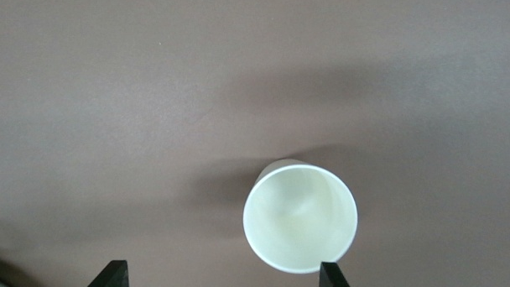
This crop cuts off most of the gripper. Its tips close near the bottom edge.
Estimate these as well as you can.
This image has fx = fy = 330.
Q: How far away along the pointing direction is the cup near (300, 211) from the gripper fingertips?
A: approximately 5.4 in
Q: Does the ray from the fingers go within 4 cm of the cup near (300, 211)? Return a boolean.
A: false
